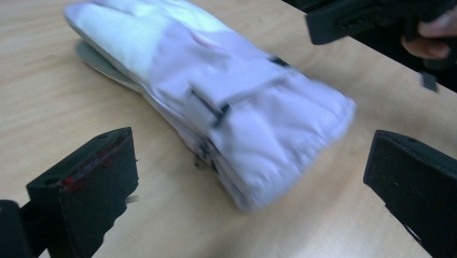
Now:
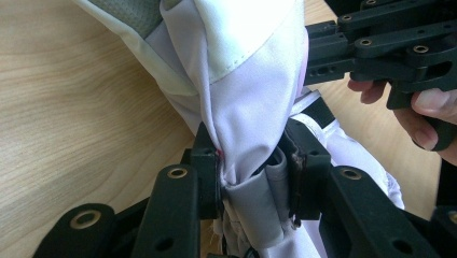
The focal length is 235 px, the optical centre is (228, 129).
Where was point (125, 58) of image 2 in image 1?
hidden
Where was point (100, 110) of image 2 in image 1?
[141, 111]
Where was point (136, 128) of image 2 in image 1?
[164, 120]
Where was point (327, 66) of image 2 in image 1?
moved
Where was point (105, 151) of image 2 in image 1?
[143, 133]
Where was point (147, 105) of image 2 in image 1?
hidden
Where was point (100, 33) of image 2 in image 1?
hidden
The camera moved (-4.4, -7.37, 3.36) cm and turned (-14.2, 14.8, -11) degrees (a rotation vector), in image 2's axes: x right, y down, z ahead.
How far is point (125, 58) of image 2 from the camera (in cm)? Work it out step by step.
In image 1: hidden, so can't triangulate
Depth by eye: about 16.4 cm
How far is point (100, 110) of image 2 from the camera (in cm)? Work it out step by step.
In image 1: (141, 111)
Lens distortion: small
Corrected for the turn = (141, 111) rotated by (14.2, -14.8, 11) degrees = (67, 15)
Parallax in y = 15 - 110 = -95 px
Pixels from centre = 15 - 129 = -114 px
Depth = (focal length * move down - pixels from centre * move ahead) / parallax = (235 * (-7.37) - (-114) * 3.36) / (-95) = (-1731.95 - (-383.04)) / (-95) = -1348.91 / (-95) = 14.2 cm
